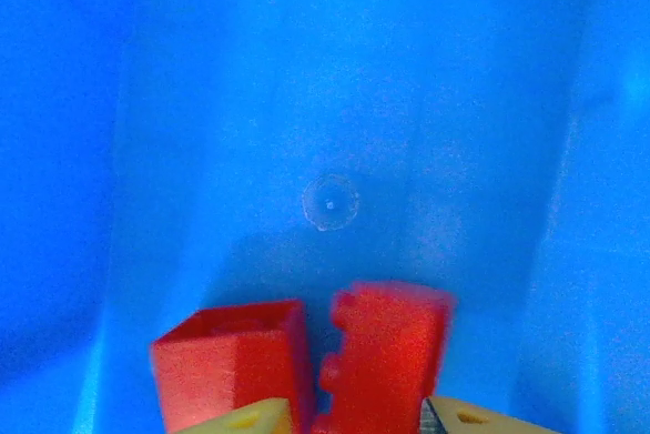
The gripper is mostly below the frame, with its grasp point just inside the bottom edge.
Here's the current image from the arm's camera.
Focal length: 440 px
Q1. Compute the lateral displacement of the red lego at (233, 356) from the center of the fingertips. No need to be exact.
A1. Left 1 in

Q2. Is the blue bin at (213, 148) less than 2 in from where the fingers end? True or false?
A2. False

